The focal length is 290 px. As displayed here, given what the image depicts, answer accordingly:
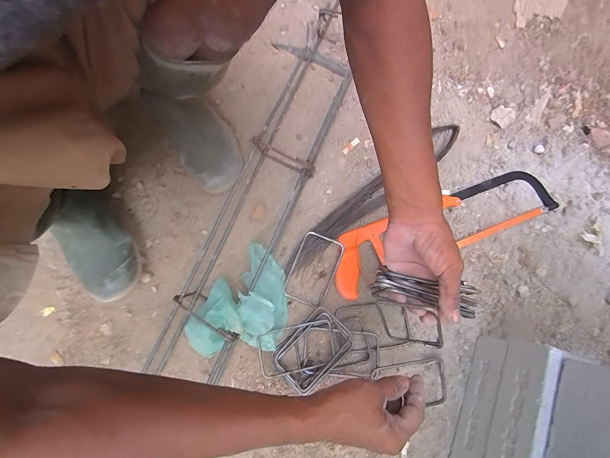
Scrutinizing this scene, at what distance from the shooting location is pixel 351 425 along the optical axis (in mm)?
284

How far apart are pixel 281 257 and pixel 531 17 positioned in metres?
0.717

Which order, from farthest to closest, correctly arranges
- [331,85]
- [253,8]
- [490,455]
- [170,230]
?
1. [331,85]
2. [170,230]
3. [490,455]
4. [253,8]

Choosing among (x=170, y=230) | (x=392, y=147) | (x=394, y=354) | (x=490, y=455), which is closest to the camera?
(x=392, y=147)

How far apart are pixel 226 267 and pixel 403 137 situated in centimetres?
35.3

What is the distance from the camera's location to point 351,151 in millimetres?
555

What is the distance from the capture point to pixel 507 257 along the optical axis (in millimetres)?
514

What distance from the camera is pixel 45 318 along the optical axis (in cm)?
48.8

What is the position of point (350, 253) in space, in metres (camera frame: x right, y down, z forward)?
(0.077, 0.041, 0.494)

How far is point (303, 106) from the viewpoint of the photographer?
1.882ft

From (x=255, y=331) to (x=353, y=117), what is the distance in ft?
1.406

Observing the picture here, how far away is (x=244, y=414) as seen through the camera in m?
0.268

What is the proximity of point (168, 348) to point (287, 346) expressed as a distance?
19.0cm

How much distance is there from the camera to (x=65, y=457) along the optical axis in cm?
20.5

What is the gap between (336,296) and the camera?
496 millimetres

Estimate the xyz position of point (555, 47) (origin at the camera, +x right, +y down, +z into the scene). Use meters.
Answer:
(0.510, -0.368, 0.594)

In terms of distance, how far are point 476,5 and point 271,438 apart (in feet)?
2.852

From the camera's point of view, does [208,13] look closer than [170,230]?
Yes

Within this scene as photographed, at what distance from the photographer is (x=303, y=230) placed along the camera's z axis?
1.719 feet

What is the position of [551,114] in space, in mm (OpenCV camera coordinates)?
(481, -222, 569)

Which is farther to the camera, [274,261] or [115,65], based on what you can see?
[274,261]

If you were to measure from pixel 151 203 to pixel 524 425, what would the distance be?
2.059ft

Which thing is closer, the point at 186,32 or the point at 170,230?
the point at 186,32
